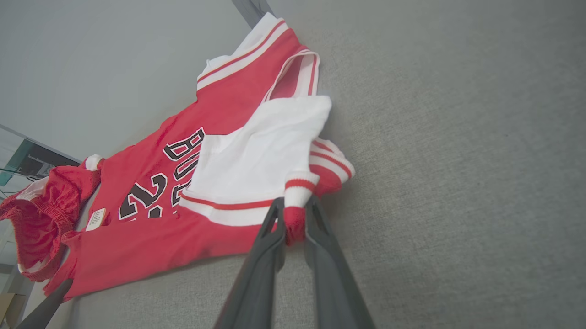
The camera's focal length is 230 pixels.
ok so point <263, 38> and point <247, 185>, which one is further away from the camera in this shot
point <263, 38>

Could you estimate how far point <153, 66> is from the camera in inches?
25.6

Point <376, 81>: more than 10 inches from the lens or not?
no

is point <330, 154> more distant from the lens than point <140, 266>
no

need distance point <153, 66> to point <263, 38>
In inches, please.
22.3

